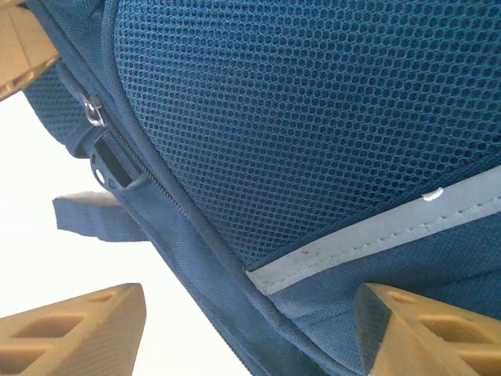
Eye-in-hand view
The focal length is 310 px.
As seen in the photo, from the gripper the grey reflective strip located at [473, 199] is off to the right.
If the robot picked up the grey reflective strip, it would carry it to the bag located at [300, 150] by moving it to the left in the frame.
